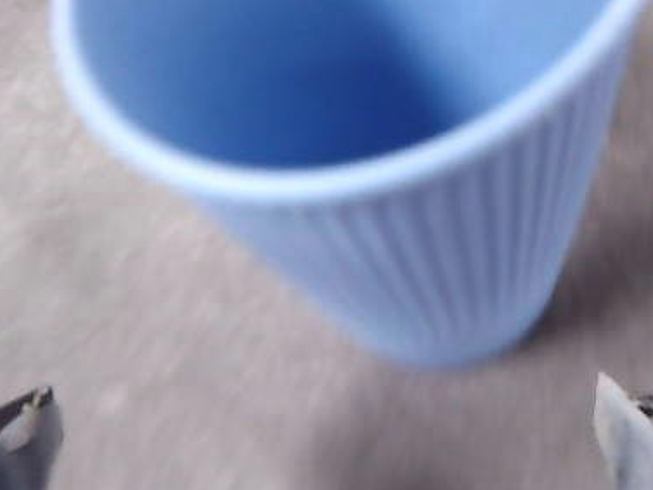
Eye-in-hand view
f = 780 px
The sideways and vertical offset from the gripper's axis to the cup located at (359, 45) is 5 mm to the right and 55 mm up.
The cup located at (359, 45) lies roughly 78 mm from the fingertips.
